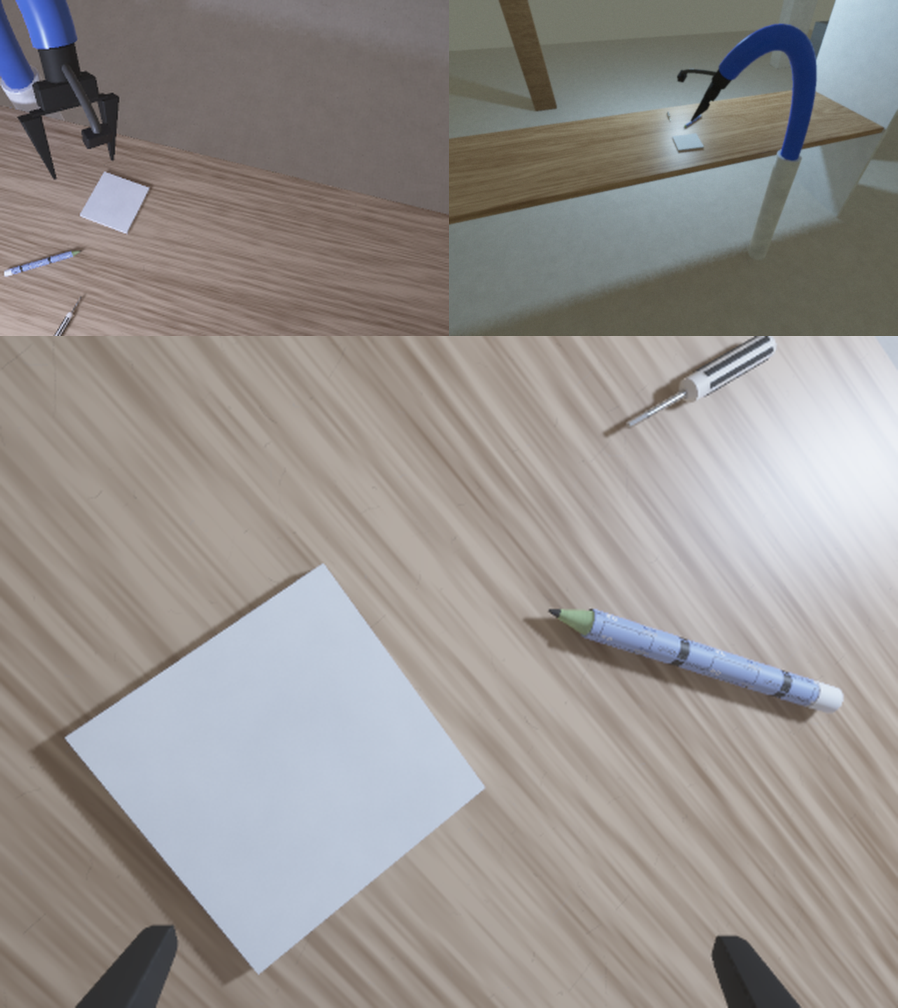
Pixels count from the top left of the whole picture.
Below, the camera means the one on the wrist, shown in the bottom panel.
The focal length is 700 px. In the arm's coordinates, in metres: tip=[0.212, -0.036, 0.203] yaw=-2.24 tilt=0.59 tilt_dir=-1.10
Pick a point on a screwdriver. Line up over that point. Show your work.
Screwdriver: pixel (715, 373)
Spot straight below the gripper: (351, 820)
Error right in the image ≈ 0.152 m
Error up in the image ≈ 0.189 m
Image right, in the arm's axes = (cos(yaw), sin(yaw)) = (cos(-2.24), sin(-2.24)) = (-0.620, -0.784)
Image up, in the arm's axes = (-sin(yaw), cos(yaw)) = (0.784, -0.620)
Move = error right · image right + error up · image up = 0.152 · (-0.620, -0.784) + 0.189 · (0.784, -0.620) = (0.054, -0.236) m
New position = tip + move = (0.212, -0.036) + (0.054, -0.236) = (0.266, -0.272) m
Length of the move = √(0.054² + (-0.236)²) = 0.242 m
Lined up before the move (within 0.02 m)? 0.242 ≥ 0.02, so no
